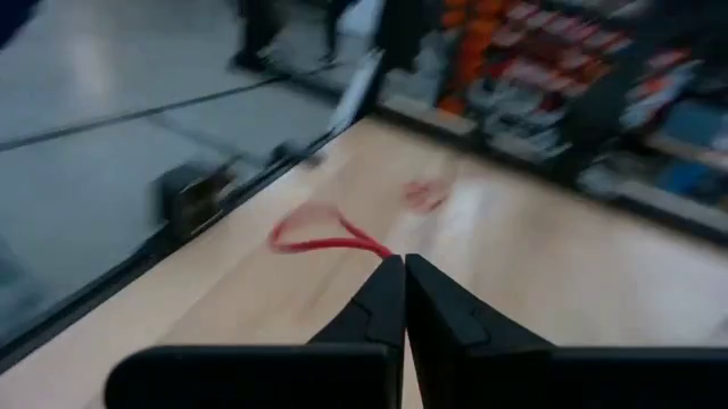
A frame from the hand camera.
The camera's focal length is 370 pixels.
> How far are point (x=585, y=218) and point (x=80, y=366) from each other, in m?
Close to 0.584 meters.
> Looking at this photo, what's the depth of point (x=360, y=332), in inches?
Depth: 2.5 inches.
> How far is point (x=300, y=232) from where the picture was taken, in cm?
It's about 33.7 centimeters away.
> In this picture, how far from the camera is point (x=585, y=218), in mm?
Its depth is about 537 millimeters.
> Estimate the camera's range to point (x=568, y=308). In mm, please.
About 349 millimeters from the camera.
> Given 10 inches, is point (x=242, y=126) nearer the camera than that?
nope
